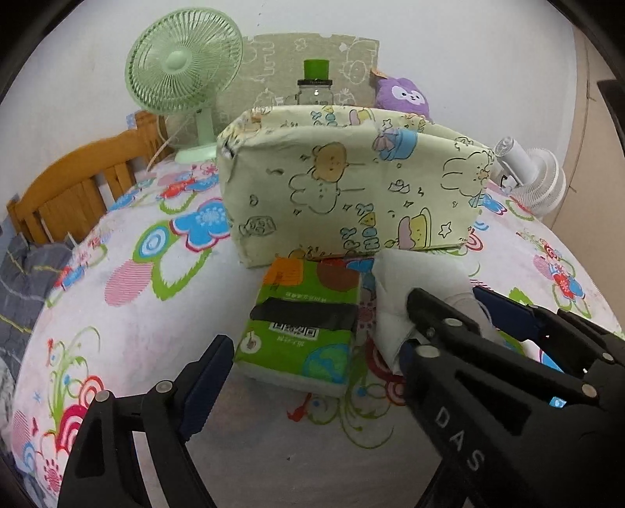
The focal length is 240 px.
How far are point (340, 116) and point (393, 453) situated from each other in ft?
0.96

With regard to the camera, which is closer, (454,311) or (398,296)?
(454,311)

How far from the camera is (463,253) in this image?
0.621 feet

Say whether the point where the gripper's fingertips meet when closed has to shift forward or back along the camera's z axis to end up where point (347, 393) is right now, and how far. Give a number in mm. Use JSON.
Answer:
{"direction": "back", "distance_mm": 21}

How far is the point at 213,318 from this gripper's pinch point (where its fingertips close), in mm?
66

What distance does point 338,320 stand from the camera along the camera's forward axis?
0.379 ft

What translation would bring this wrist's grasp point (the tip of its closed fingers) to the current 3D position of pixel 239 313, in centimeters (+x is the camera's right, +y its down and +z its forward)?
(-4.8, -0.9, 1.5)

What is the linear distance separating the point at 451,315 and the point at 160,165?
1.854 ft

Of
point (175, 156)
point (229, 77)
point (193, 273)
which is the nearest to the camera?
point (193, 273)

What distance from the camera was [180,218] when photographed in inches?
9.04

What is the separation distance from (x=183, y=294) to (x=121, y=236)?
154 millimetres

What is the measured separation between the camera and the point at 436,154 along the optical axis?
123 millimetres

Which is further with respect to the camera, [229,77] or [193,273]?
[229,77]

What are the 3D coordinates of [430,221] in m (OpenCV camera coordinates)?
(0.087, -0.039, 0.164)

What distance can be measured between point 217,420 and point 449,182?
0.20m

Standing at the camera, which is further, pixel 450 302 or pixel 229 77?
pixel 229 77

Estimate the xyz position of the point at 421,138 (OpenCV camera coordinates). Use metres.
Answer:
(0.062, -0.080, 0.116)

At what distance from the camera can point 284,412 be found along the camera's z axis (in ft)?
0.34

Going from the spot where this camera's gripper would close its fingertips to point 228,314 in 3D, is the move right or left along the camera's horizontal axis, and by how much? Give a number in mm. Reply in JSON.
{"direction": "left", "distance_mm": 55}

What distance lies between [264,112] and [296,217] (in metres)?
0.16

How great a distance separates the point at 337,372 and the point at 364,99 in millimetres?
646

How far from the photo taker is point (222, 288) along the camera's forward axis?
0.527ft

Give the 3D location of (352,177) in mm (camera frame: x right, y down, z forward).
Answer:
(21, -55, 130)

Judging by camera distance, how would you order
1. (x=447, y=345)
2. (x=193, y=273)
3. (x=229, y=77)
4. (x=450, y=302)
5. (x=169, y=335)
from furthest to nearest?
1. (x=229, y=77)
2. (x=193, y=273)
3. (x=169, y=335)
4. (x=450, y=302)
5. (x=447, y=345)

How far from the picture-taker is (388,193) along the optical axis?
14.2cm

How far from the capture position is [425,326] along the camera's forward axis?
9.0 cm

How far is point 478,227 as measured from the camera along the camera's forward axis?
222mm
